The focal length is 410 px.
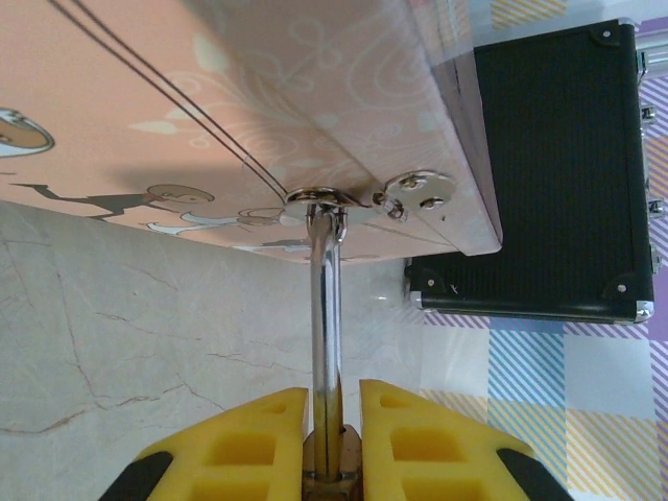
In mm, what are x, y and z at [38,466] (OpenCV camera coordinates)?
(-77, 57, 108)

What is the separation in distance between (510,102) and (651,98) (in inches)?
10.89

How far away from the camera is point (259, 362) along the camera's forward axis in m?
0.198

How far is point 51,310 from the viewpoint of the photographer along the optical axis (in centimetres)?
11.1

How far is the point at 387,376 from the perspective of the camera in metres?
0.385

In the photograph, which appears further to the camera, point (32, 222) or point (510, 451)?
point (32, 222)

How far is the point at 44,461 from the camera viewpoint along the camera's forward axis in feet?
0.358

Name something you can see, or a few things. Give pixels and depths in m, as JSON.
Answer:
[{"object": "pink tin", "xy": [210, 104], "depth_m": 0.053}, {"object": "small brass padlock", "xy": [332, 459], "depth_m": 0.073}]

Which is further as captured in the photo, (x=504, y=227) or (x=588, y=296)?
(x=504, y=227)

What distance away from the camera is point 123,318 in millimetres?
131

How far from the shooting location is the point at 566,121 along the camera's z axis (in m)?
0.394

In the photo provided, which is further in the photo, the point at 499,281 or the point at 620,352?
the point at 620,352

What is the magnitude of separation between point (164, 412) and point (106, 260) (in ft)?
0.195

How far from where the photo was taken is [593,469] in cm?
46.1

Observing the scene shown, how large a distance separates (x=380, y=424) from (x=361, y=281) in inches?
9.97

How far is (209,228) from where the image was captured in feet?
0.381

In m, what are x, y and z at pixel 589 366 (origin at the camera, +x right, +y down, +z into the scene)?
(0.315, 0.139, 0.490)
